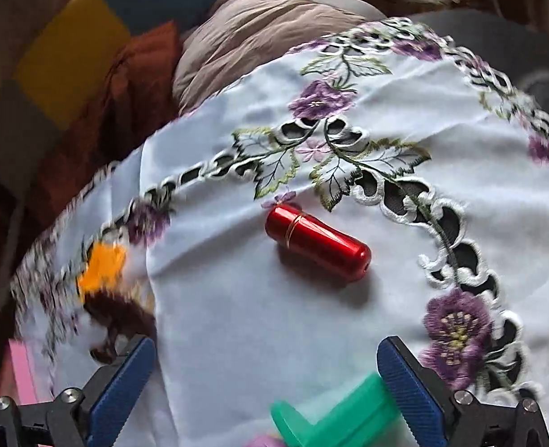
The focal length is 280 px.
How much distance separates the camera from the green spool at (334, 433)? Use centimetres. Digits only.
9.7
between the spot at (173, 239) and the red capsule at (319, 239) which is further from camera
spot at (173, 239)
So how far away from us is the spot at (212, 325) in this picture? Use centimetres. Digits only.
18.5
Going by depth from the camera, is the spot at (422, 284) the nearer one relative to the spot at (387, 51)?
yes
Is it more than 30 centimetres from the camera to the spot at (424, 149)?
no
Where along the depth axis is the spot at (187, 311), counting from the camera? Use centimetres. Digits only.
19.8
